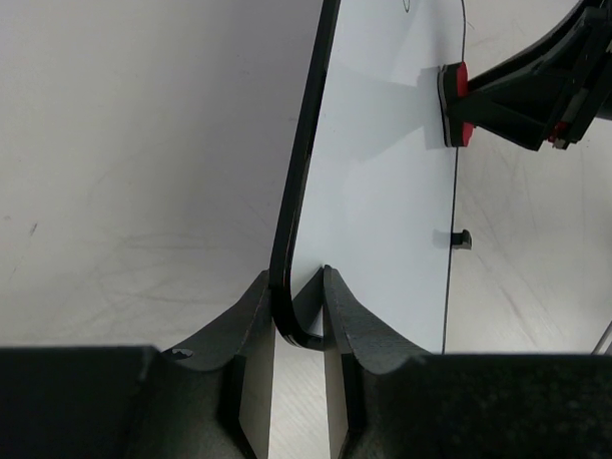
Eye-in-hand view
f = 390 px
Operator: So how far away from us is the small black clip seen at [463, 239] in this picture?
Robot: Somewhere near 404 millimeters.
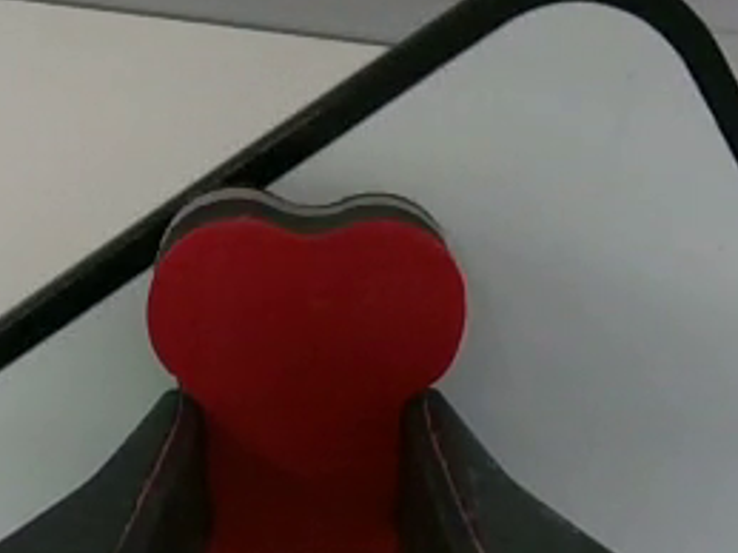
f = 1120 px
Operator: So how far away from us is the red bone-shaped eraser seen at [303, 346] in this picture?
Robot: Somewhere near 137 millimeters.
